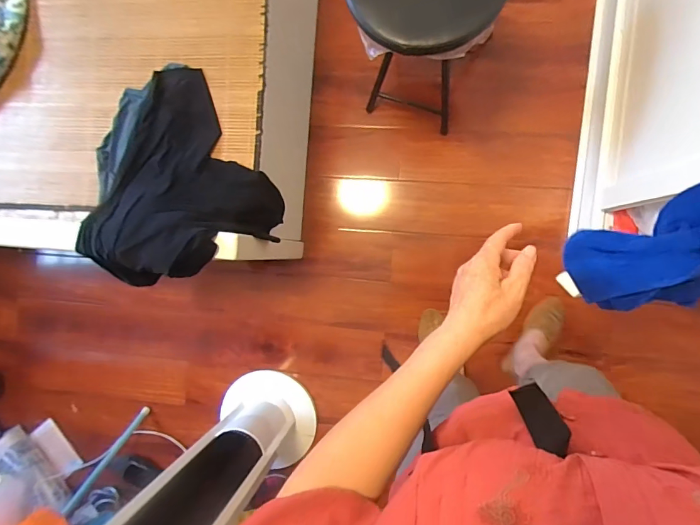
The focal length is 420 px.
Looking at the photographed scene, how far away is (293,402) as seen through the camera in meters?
1.23

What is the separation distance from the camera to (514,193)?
46.95 inches

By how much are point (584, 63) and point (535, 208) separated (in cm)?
40.2

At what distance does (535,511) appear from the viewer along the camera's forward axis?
0.761 feet

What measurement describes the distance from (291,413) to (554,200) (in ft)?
3.18

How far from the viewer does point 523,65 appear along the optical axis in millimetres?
1186

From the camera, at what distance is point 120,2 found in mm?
862

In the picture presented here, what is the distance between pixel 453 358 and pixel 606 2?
3.810ft

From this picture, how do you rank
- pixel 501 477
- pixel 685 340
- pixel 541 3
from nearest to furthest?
1. pixel 501 477
2. pixel 685 340
3. pixel 541 3

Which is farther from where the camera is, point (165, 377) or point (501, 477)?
point (165, 377)

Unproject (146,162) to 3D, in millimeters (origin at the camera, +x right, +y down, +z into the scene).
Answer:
(-395, -193, 823)

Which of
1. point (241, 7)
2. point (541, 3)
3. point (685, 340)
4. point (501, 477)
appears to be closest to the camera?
point (501, 477)

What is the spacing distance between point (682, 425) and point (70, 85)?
5.500 feet

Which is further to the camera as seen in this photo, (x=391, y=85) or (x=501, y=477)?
(x=391, y=85)

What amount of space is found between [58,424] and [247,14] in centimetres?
137.4

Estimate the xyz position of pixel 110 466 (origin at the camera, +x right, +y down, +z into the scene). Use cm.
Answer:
(-73.6, 63.0, 129.2)

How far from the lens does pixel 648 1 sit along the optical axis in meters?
0.92

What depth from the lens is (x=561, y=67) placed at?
1145mm

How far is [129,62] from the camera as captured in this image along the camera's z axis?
2.819 feet

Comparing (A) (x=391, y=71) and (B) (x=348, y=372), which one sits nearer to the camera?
(A) (x=391, y=71)

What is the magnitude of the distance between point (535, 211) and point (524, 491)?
1.06 m

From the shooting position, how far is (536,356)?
3.444 ft

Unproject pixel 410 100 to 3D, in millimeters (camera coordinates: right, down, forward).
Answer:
(178, -471, 1223)
